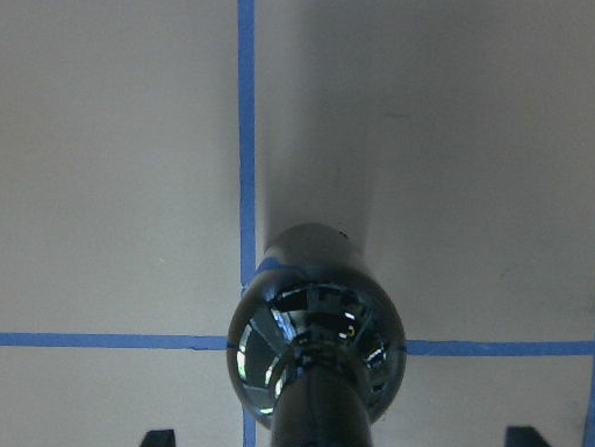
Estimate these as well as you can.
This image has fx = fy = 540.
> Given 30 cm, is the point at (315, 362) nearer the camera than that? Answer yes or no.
Yes
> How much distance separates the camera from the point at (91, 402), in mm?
Around 375 mm
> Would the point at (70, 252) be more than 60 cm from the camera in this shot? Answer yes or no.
No
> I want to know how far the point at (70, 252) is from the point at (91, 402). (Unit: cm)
Around 10.8 cm
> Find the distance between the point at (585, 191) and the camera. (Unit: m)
Around 0.349 m
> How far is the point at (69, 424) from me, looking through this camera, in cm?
Around 37.8 cm
